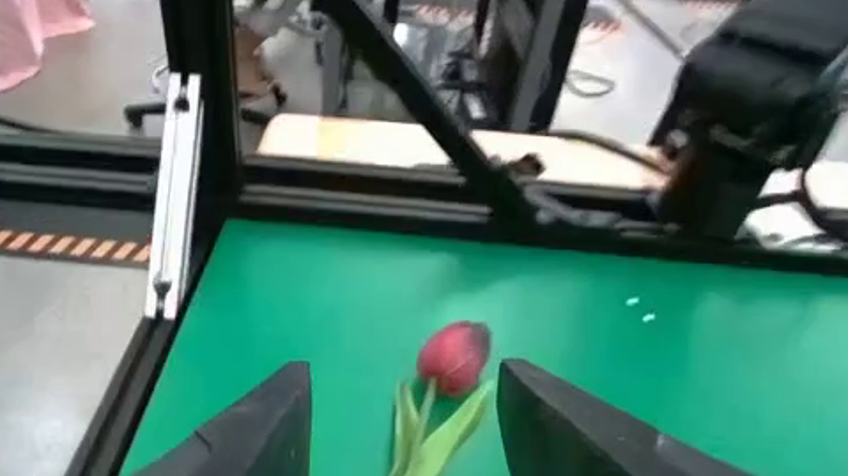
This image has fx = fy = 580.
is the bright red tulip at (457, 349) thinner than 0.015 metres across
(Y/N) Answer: N
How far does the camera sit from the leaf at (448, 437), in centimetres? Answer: 26.3
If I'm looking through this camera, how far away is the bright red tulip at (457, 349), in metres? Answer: 0.305
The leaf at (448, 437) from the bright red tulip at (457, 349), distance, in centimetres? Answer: 5.7
